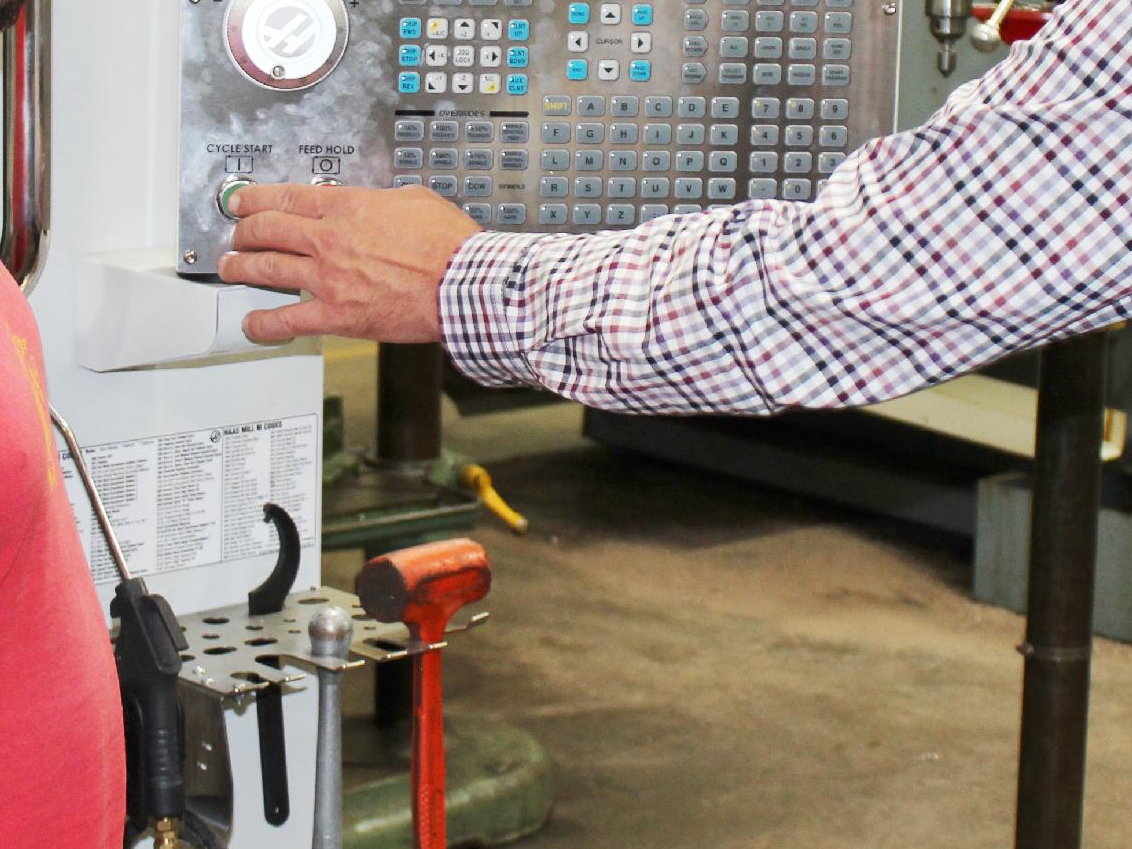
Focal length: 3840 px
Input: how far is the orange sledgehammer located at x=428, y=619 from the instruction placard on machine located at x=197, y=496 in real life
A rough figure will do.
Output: Roughly 0.2 m in a straight line.
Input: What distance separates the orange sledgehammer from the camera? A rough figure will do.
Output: Depth: 2.5 m.
